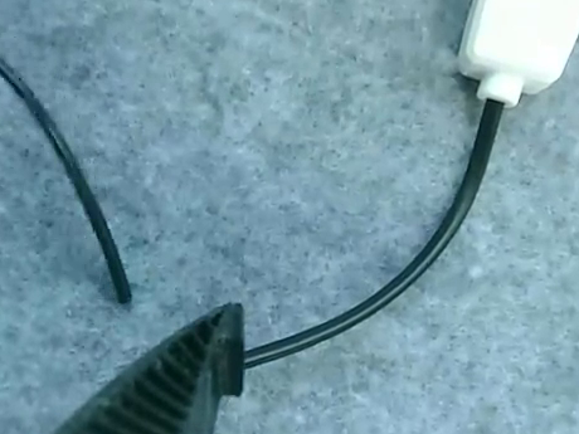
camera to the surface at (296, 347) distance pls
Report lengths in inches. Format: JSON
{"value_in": 6.1}
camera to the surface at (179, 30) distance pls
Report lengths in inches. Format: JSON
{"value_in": 6.9}
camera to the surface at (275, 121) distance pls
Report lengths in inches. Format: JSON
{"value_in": 6.7}
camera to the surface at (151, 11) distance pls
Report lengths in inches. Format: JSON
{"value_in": 6.9}
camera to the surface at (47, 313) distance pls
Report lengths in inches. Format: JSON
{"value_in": 6.1}
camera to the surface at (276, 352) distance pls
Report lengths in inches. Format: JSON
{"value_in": 6.1}
